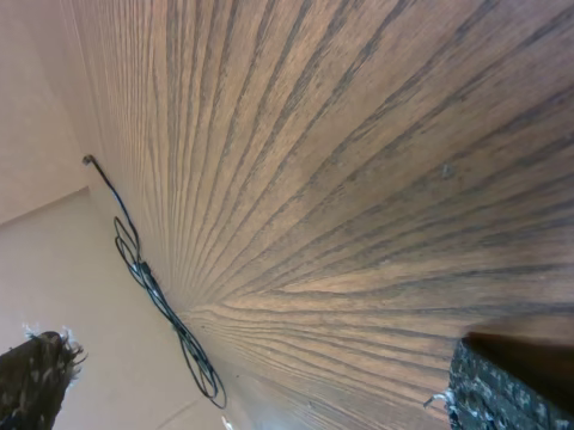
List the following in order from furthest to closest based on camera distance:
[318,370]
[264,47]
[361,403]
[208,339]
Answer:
[208,339] → [318,370] → [361,403] → [264,47]

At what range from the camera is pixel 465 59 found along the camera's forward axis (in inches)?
2.50

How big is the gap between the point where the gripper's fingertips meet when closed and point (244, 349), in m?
0.228

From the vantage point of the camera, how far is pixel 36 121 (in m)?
0.576

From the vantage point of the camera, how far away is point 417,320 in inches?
4.27

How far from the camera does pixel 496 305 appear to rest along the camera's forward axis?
84mm

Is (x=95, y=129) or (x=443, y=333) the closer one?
(x=443, y=333)

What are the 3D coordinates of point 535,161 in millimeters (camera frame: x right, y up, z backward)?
(39, 8, -63)

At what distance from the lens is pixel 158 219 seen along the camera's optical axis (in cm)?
33.6

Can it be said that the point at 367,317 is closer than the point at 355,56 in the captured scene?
No

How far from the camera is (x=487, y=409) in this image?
0.084 metres

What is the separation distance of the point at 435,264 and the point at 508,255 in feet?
0.062

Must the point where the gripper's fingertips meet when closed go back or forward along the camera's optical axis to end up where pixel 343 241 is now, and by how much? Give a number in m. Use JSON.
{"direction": "forward", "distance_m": 0.023}

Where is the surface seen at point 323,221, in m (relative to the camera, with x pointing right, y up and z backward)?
(0.011, -0.002, -0.122)

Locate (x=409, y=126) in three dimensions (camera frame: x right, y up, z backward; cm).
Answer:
(2.4, 1.8, -7.8)

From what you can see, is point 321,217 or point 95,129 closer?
point 321,217

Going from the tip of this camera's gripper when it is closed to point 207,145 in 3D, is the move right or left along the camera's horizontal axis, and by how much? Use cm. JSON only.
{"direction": "left", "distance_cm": 2.9}

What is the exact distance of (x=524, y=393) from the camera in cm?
7.3

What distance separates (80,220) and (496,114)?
3.562 ft

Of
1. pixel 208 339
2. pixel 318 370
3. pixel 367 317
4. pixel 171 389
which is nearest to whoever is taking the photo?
pixel 367 317

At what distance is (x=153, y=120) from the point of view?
0.208m

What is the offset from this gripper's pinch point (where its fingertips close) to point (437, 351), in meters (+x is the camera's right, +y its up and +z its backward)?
(0.046, -0.003, -0.013)

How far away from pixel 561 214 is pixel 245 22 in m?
0.085

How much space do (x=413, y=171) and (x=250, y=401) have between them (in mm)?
403

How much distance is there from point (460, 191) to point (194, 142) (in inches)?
5.06

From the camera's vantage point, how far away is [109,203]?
0.589 meters

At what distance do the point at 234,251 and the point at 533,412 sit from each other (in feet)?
0.506
